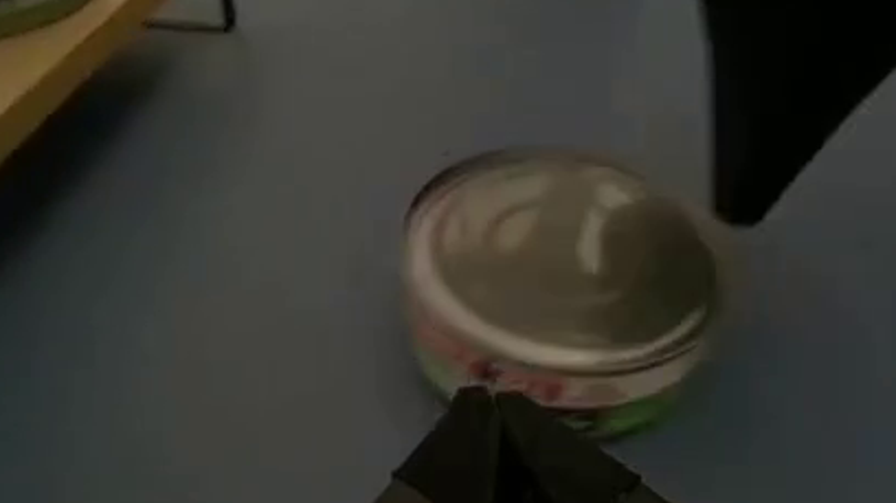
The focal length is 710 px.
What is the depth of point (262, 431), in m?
0.18
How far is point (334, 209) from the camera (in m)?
0.24
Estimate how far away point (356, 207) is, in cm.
24.3
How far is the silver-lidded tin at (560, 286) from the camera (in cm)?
17.5
